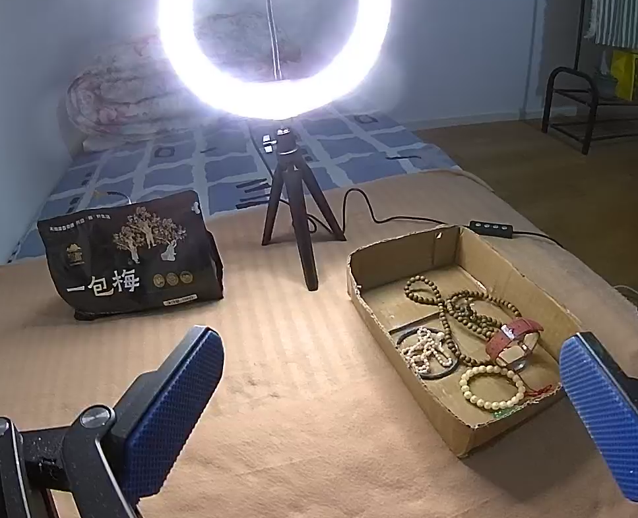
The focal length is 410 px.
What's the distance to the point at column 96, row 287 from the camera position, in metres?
0.474 m
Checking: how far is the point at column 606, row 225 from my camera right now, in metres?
1.107 m
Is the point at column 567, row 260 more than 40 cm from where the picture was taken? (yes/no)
yes
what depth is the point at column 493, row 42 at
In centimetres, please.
169.7 cm
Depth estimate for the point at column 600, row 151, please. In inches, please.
61.8 in
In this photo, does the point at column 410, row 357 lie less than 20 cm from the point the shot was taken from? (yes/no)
no
